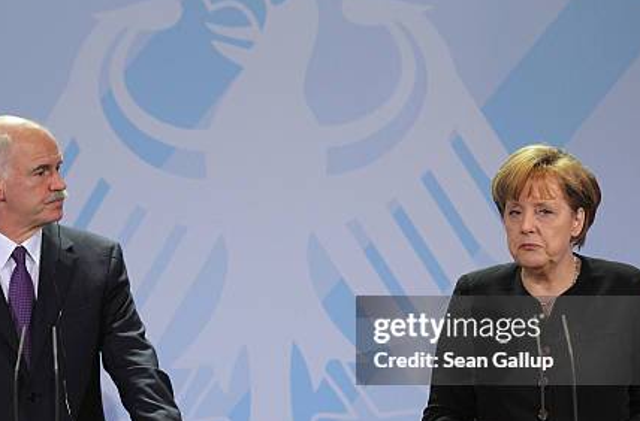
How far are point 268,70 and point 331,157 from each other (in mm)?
363

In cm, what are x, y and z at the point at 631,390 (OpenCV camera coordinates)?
(81, 47, 779)

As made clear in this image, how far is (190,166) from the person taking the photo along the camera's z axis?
32.9ft

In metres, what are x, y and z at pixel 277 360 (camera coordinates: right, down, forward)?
(-0.14, 0.50, 9.94)

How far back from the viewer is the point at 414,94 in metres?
9.99

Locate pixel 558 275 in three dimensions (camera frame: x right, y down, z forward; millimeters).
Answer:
(630, 172, 7888)

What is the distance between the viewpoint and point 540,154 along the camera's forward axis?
7.81 metres

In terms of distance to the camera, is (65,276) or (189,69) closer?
(65,276)

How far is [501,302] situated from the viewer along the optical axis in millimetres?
8007

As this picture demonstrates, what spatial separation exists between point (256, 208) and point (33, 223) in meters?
2.00

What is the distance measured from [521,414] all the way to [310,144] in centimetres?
251

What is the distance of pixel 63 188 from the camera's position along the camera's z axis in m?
8.16

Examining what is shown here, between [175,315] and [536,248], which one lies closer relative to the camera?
[536,248]

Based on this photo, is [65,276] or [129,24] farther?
[129,24]

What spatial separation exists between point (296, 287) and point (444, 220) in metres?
0.54

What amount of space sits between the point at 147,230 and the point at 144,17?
2.39 feet

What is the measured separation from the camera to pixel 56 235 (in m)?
8.17

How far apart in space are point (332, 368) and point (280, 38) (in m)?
1.12

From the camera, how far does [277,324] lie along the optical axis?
995 cm

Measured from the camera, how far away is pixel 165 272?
999cm

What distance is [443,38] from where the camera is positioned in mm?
9975
